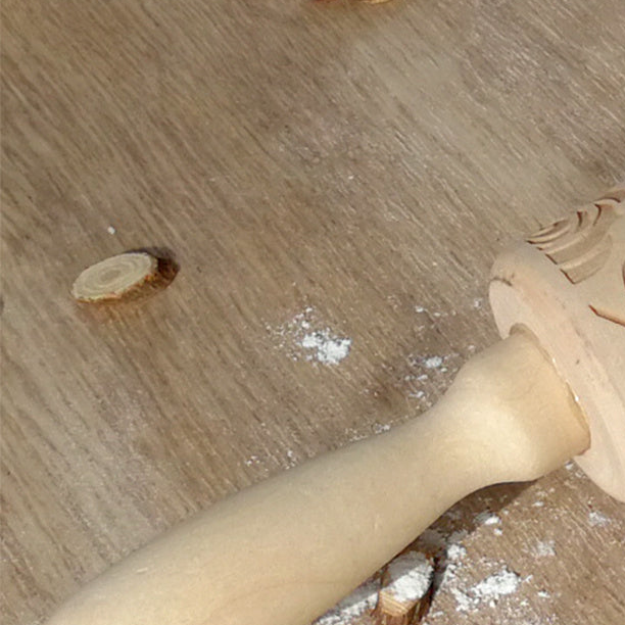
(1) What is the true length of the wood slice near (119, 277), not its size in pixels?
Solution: 1.8 centimetres
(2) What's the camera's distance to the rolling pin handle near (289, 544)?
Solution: 32.0 centimetres
